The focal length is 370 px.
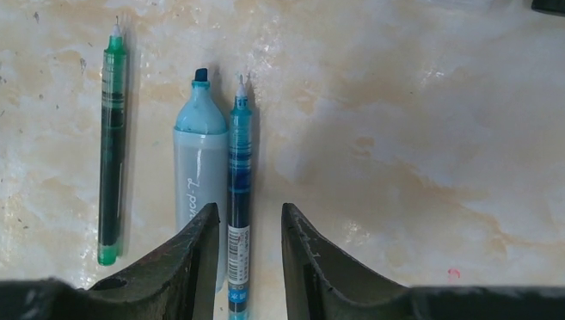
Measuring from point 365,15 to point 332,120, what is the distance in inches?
1.56

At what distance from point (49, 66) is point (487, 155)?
7.55 inches

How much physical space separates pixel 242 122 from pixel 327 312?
101mm

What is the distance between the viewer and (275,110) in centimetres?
15.1

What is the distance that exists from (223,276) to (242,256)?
0.017 m

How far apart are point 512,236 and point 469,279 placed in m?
0.024

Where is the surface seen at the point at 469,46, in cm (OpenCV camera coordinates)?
(6.3, -3.8, 12.9)

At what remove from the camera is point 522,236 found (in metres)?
0.145

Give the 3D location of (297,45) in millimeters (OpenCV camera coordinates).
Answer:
(6, -43, 141)

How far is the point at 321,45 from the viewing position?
13.9 cm

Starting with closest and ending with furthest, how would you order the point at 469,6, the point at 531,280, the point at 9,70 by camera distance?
1. the point at 469,6
2. the point at 531,280
3. the point at 9,70

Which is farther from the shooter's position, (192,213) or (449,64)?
(192,213)

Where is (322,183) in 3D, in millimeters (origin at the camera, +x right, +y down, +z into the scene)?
(17, 10, 156)

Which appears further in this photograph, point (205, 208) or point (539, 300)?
point (205, 208)

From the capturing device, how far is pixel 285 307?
0.592 ft

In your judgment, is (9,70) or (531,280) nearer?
(531,280)

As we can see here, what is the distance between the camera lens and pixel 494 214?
0.144m

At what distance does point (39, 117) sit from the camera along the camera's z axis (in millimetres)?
179

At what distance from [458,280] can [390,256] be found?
0.093 ft

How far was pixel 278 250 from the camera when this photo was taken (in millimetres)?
171

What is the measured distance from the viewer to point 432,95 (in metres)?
0.136

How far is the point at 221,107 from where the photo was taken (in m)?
0.155

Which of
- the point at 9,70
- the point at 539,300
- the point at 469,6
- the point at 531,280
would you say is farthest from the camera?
the point at 9,70
